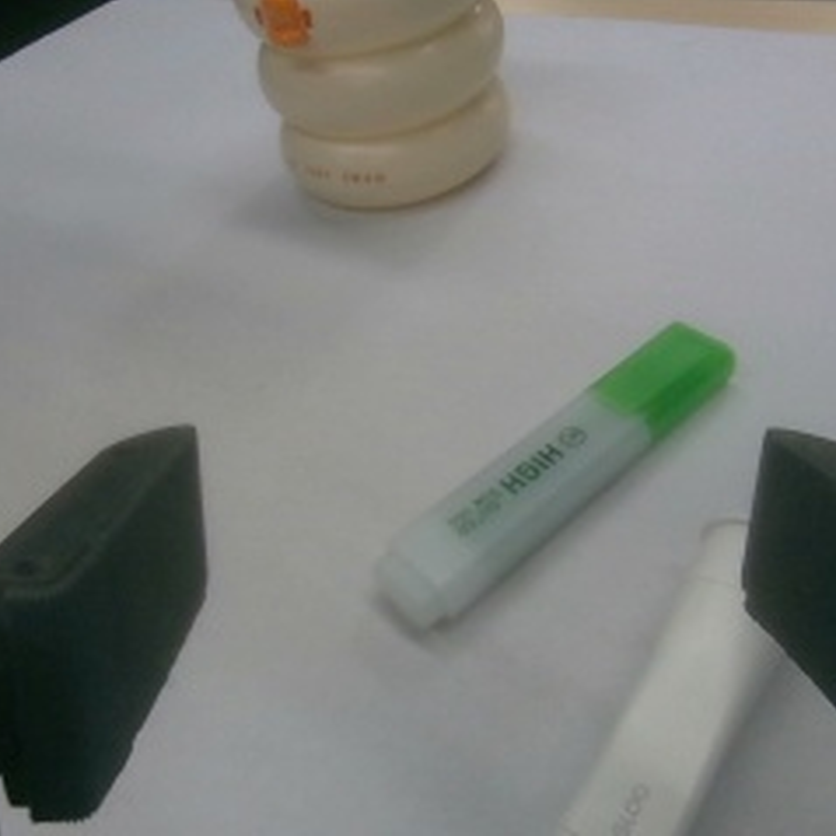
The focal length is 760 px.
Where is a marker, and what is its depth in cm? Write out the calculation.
Position in the image: (501, 512)
Edge pixels: (527, 438), (584, 504)
Size in the image = sqrt((584 - 527)^2 + (504 - 438)^2) = 87 px
True size: about 2.3 cm
Distance = focal length * true size / size in the image = 760 * 2.3 / 87 = 20.1 cm
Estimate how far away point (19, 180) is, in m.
0.406
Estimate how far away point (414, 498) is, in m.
0.214
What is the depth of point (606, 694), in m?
0.167
